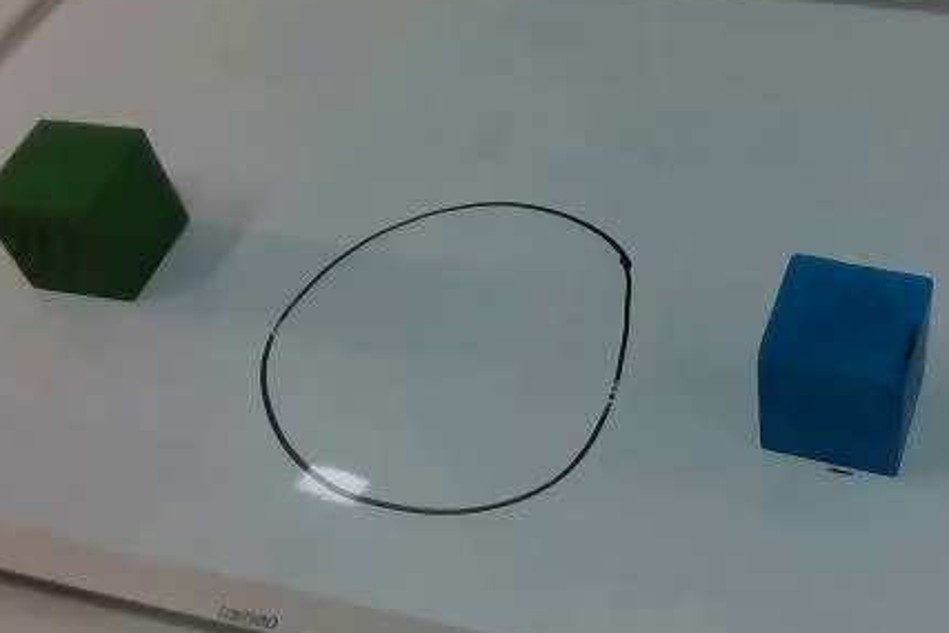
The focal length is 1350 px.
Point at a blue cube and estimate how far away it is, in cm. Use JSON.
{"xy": [845, 336], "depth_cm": 42.9}
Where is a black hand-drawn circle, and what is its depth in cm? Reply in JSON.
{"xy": [267, 398], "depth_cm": 50.4}
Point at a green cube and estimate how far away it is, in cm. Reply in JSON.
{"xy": [85, 209], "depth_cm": 51.1}
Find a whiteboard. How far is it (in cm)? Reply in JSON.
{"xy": [692, 127], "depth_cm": 58.4}
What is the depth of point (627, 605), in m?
0.431
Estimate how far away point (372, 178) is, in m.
0.582
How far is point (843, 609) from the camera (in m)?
0.423
